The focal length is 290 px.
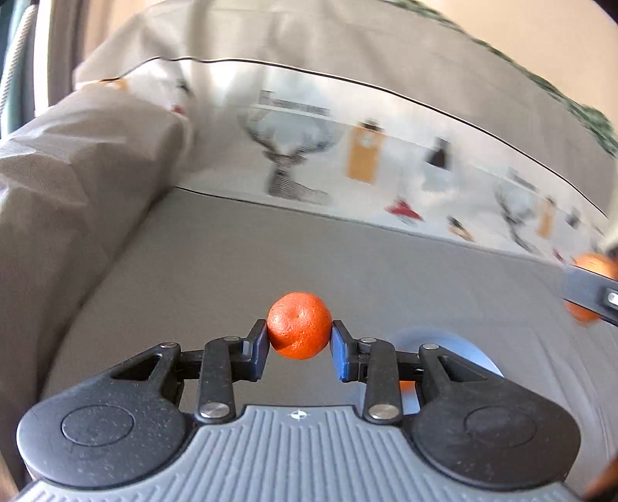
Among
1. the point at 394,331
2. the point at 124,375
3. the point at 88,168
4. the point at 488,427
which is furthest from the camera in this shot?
the point at 394,331

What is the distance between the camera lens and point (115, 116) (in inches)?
10.66

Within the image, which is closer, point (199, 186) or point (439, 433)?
point (439, 433)

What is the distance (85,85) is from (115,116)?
9.7 centimetres

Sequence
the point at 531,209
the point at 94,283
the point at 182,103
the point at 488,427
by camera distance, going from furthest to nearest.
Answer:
the point at 531,209 → the point at 182,103 → the point at 94,283 → the point at 488,427

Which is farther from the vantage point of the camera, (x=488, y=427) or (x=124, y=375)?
(x=124, y=375)

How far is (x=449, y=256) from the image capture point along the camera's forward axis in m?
0.482

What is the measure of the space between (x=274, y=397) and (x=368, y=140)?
0.499m

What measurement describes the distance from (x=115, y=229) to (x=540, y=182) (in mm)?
947

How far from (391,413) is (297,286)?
0.294 m

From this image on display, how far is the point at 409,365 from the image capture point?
9.2 cm

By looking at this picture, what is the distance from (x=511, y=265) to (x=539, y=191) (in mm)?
300

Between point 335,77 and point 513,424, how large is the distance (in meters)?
0.583

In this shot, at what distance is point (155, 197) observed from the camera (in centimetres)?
37.9

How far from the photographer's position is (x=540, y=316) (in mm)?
408

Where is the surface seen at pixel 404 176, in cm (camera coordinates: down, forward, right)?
(-17.5, 57.1, 21.9)

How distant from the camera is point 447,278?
16.96 inches

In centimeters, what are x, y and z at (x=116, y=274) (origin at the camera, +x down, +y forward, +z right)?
(1.8, 26.9, -20.4)

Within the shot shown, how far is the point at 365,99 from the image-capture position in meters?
0.500

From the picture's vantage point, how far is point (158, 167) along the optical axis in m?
0.324

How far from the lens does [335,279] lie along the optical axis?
1.240 feet

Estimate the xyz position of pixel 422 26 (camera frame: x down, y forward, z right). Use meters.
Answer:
(-0.499, 0.426, 0.261)

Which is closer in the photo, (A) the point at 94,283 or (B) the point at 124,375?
(B) the point at 124,375
